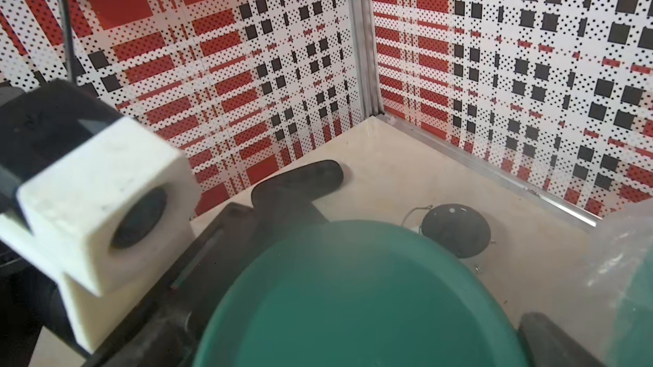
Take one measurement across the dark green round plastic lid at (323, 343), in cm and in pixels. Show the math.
Actual span ≈ 7.1 cm
Edges: (200, 343), (519, 343)
Span in the image = 519 − 200 = 319 px
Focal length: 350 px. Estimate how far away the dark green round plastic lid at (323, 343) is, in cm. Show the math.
Depth = focal length × actual span ÷ span in the image = 350 × 7.1 ÷ 319 = 7.8 cm
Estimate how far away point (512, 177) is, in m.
0.620
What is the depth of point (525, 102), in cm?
55.0
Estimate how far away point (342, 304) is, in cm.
8.4
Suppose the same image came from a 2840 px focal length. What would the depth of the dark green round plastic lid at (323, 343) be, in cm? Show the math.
Depth = focal length × actual span ÷ span in the image = 2840 × 7.1 ÷ 319 = 63.2 cm
